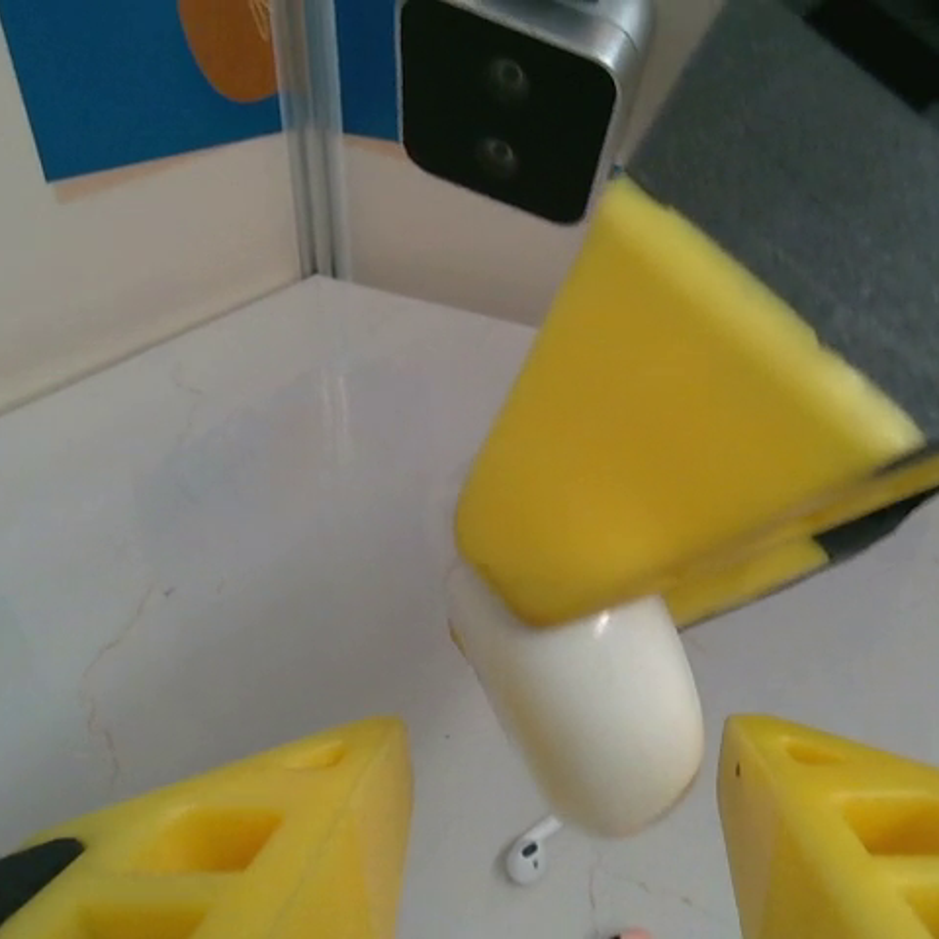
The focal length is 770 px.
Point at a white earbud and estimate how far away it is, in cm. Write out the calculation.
Pixel: (527, 851)
Opposite edges: (516, 884), (541, 820)
Size in the image = √((541 − 516)² + (884 − 820)²) = 69 px
Physical size ≈ 2.5 cm
Distance = focal length × physical size ÷ size in the image = 770 × 2.5 ÷ 69 = 27.9 cm
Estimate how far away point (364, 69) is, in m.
0.713
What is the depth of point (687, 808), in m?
0.310
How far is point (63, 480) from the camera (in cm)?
46.1
